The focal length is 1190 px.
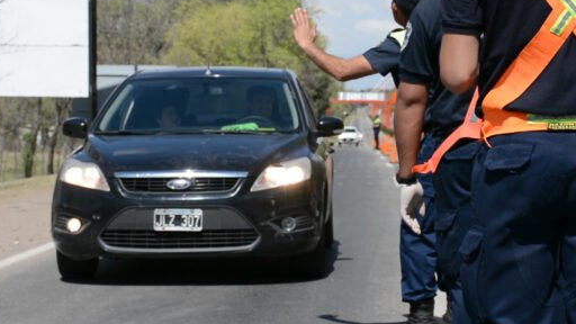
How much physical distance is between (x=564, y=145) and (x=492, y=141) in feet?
0.70

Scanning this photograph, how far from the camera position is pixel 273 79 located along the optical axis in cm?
1016

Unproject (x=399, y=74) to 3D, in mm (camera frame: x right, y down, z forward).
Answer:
(491, -382, 5217)

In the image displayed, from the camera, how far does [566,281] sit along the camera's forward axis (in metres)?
3.27

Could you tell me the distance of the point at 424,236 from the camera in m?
5.97

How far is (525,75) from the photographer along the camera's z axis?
3.24 m

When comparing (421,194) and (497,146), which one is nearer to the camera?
(497,146)

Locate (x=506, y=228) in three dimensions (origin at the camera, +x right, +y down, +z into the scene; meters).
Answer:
(0.59, 0.18, 3.22)

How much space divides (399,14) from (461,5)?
106 inches

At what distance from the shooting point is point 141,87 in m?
9.99

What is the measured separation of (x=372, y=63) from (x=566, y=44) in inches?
111

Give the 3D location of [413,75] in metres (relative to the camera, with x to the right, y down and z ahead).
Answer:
(0.54, -0.37, 5.15)

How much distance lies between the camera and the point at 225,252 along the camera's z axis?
8508 mm

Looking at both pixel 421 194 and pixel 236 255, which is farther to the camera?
pixel 236 255

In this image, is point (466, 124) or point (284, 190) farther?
point (284, 190)

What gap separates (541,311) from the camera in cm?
327

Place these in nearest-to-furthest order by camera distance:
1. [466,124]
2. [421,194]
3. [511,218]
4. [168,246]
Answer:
[511,218] → [466,124] → [421,194] → [168,246]

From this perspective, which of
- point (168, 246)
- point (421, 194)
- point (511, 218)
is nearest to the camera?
point (511, 218)

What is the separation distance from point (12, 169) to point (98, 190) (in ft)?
147

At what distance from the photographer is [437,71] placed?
5351mm

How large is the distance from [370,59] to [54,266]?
4.86 meters

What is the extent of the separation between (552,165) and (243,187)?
544 centimetres

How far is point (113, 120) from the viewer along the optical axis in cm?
964
